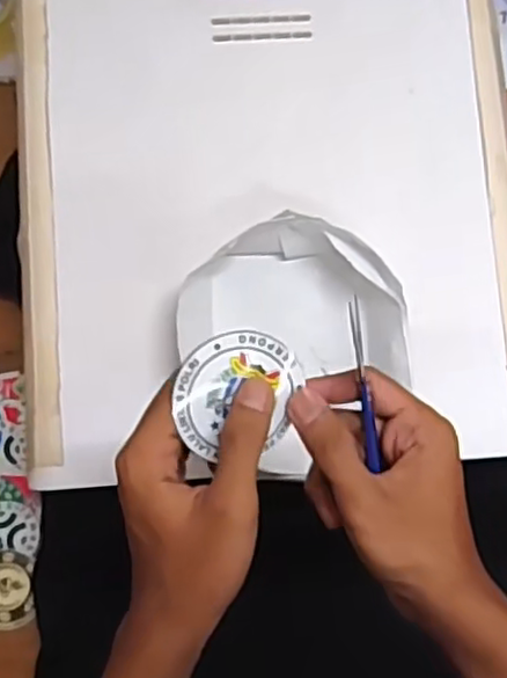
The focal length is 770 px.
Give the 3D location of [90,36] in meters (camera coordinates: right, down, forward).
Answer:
(-0.134, -0.247, 0.651)

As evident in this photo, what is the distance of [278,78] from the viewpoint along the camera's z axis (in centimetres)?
65.8

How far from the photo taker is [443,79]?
649mm

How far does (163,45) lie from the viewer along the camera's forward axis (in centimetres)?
65.4

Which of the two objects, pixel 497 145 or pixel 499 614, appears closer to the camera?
pixel 499 614

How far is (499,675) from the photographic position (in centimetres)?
36.4

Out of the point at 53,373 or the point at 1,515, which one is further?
the point at 1,515

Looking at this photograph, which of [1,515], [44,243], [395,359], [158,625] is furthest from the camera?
[1,515]

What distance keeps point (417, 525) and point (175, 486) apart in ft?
0.389

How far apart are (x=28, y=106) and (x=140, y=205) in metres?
0.123

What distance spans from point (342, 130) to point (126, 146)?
179mm

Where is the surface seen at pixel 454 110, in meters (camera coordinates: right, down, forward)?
(0.165, -0.187, 0.644)

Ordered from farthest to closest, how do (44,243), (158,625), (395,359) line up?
(44,243) > (395,359) > (158,625)

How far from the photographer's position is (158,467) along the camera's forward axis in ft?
1.211

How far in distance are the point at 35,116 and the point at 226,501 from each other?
0.412 metres

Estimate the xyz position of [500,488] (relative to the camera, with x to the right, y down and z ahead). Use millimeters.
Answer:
(223, 136, 686)

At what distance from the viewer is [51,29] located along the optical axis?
652 millimetres

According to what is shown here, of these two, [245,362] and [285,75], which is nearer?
[245,362]

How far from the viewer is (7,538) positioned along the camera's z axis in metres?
0.709

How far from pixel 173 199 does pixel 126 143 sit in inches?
2.31

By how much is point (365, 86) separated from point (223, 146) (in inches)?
5.05

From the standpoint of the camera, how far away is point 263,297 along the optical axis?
1.979ft

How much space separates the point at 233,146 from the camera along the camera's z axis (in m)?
0.651
